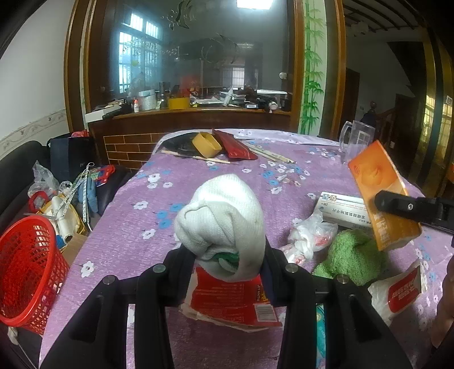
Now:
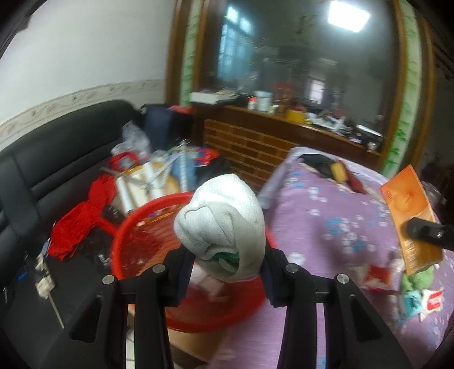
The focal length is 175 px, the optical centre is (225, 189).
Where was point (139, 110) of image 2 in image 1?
[47, 146]
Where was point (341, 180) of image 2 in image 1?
[210, 152]
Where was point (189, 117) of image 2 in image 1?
[89, 139]
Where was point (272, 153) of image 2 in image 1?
hidden
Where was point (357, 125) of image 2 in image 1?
[257, 91]
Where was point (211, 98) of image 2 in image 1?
[101, 113]
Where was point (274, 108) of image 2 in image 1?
[159, 104]
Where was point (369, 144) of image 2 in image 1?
[270, 104]
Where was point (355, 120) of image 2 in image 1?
[253, 86]
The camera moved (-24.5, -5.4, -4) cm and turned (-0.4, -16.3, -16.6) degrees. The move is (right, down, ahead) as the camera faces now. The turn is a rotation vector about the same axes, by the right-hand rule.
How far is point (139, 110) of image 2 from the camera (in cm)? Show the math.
Same point in image 1: (47, 146)
Lens distortion: too large to triangulate
Depth ≈ 94.2 cm
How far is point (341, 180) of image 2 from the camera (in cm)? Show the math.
Same point in image 1: (210, 152)
Lens distortion: too large to triangulate
Depth ≈ 44.9 cm
